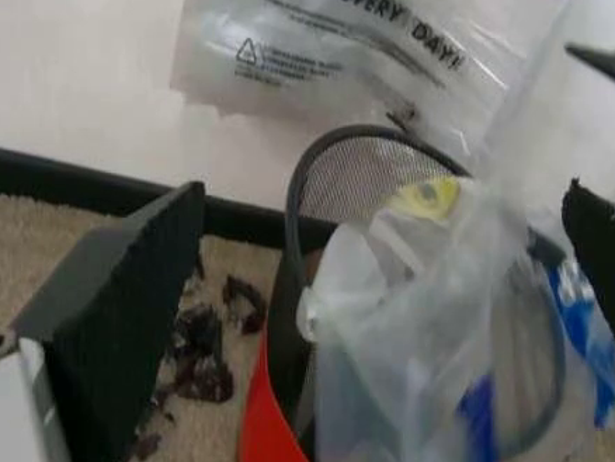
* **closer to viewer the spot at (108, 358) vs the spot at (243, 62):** The spot at (108, 358)
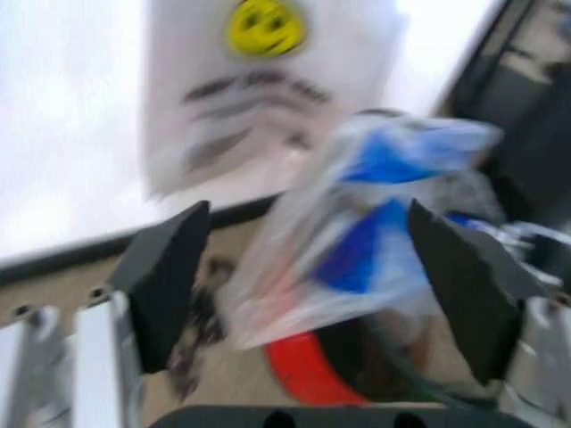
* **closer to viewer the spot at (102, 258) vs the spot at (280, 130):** The spot at (280, 130)
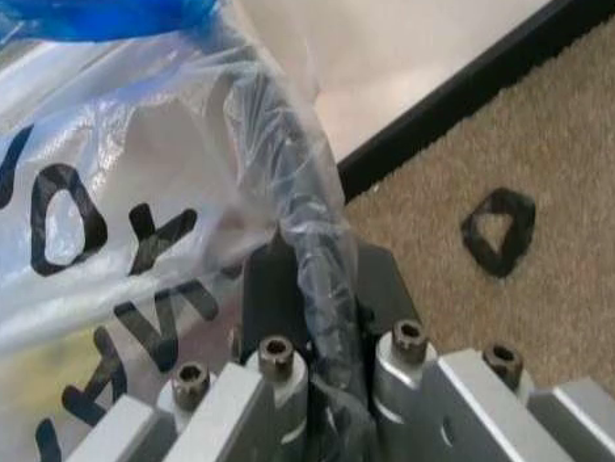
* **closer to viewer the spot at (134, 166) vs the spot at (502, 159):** The spot at (134, 166)
